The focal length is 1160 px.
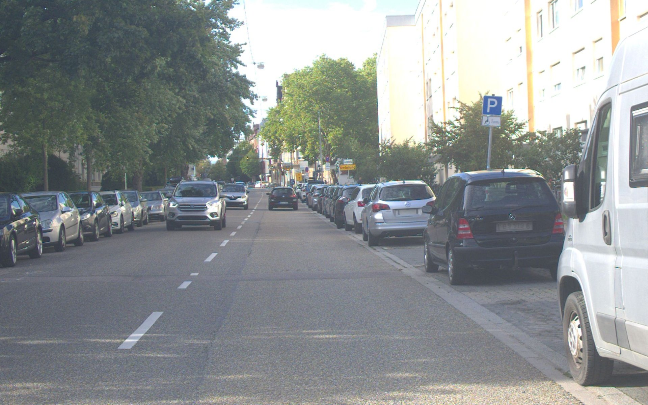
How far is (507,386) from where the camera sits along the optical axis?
336 inches

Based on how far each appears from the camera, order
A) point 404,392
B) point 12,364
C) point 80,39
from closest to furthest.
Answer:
point 404,392 < point 12,364 < point 80,39

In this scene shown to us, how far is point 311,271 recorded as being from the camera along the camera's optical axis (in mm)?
19990

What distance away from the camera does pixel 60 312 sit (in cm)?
1359

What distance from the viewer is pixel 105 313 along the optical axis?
13.5 m

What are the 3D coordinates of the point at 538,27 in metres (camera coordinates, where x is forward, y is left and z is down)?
(57.16, -10.70, -8.41)

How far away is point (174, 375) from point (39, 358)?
1475 millimetres

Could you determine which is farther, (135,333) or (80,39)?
(80,39)

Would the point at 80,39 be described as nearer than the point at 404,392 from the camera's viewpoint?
No

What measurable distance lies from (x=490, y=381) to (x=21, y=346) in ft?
14.7

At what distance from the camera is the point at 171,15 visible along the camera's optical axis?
36.4m

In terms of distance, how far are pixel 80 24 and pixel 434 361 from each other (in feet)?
89.4

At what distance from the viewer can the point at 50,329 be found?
476 inches

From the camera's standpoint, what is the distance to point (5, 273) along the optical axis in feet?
66.2

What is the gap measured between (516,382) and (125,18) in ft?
96.5

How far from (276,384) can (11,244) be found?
553 inches

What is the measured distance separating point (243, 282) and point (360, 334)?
6369 mm

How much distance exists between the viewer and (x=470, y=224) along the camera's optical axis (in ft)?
51.4

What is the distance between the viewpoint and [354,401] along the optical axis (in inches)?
319

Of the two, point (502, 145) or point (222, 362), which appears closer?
point (222, 362)

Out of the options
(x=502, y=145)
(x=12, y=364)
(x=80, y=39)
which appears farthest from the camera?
(x=502, y=145)

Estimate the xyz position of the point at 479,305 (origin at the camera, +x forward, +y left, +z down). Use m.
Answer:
(13.95, -1.90, 1.29)

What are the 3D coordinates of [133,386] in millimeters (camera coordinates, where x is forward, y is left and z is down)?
(8694, 1419, 1408)
